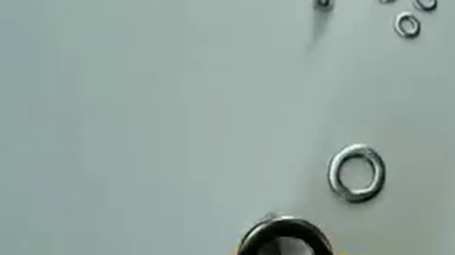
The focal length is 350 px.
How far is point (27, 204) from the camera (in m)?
0.23
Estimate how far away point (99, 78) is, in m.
0.25
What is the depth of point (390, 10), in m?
0.24
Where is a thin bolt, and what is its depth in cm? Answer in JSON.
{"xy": [322, 0], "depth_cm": 23.8}
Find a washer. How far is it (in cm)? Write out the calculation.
Pixel: (358, 150)
Edges: (357, 143), (357, 203)
Apparent size = 203 - 143 = 60 px
True size ~ 3.7 cm
Distance from the camera = focal length * true size / apparent size = 350 * 3.7 / 60 = 21.6 cm
